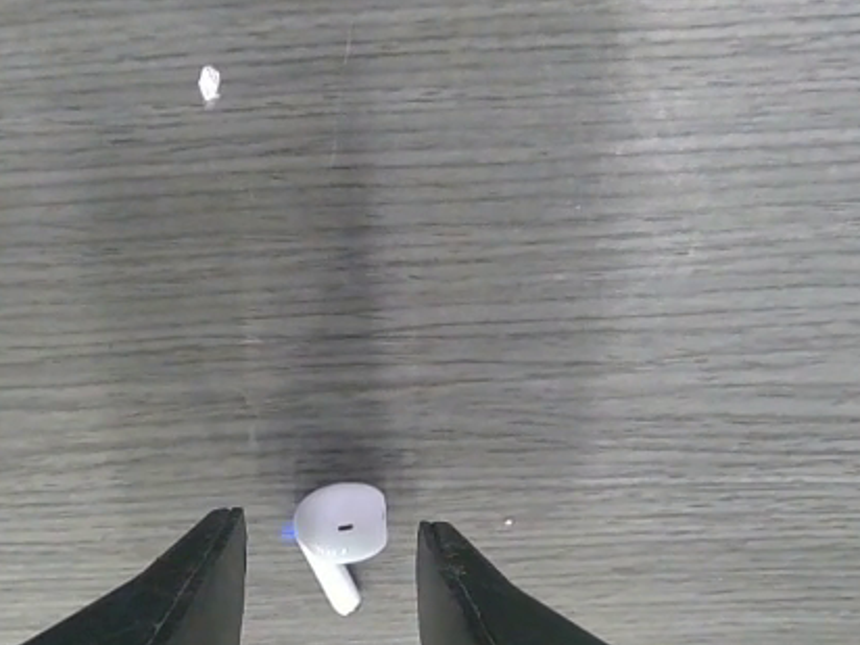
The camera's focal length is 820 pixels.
### What's the z-distance of the cream pod at (x=343, y=518) from the camera? In cm, please.
15 cm.

